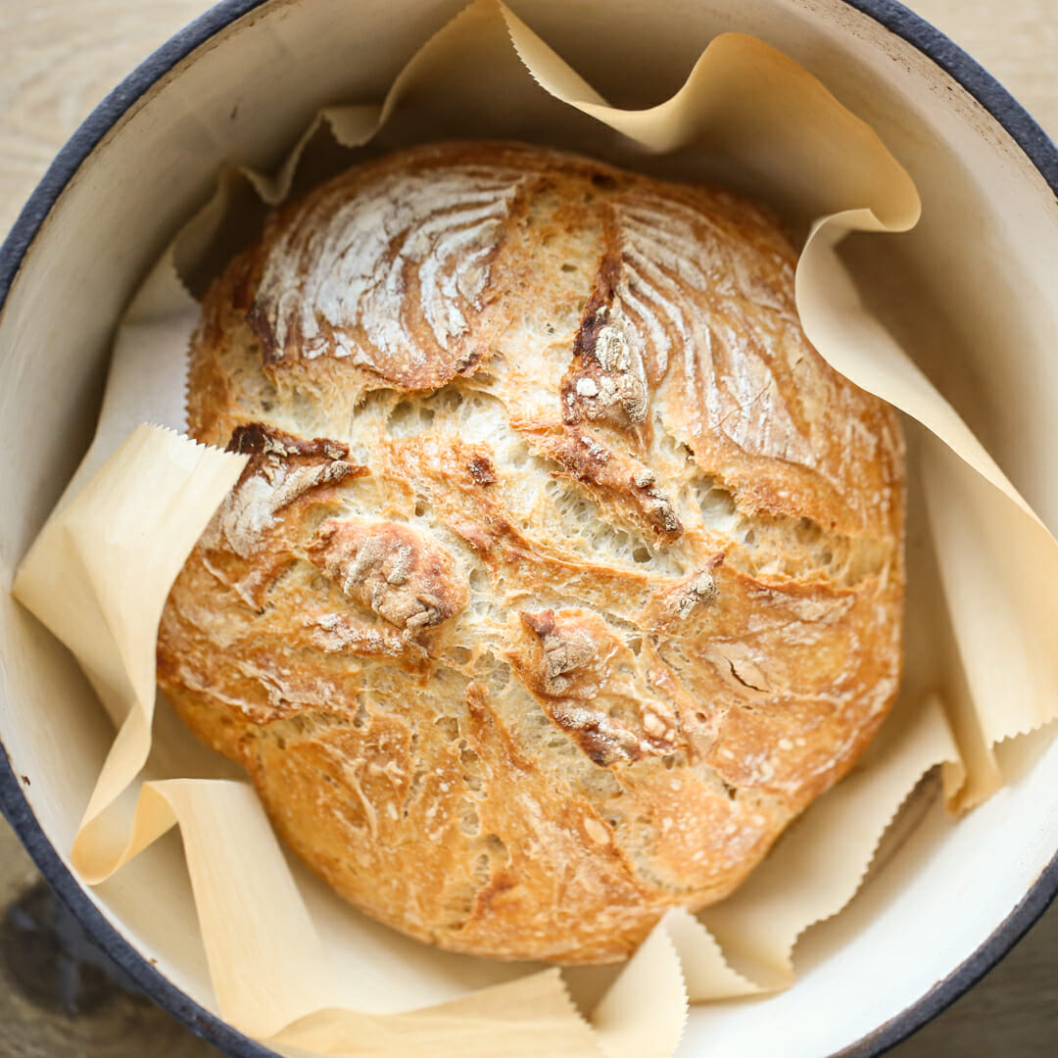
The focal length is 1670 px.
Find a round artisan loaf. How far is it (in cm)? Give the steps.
Position in the image: (532, 550)
Opposite edges: (468, 143), (602, 962)
Size in pixels = √((602 − 468)² + (962 − 143)²) = 830 px
Actual size ≈ 21.0 cm
Depth = focal length × actual size / size in pixels = 1670 × 21.0 / 830 = 42.3 cm
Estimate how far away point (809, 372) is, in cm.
42.9
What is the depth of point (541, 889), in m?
0.43
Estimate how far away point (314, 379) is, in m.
0.42
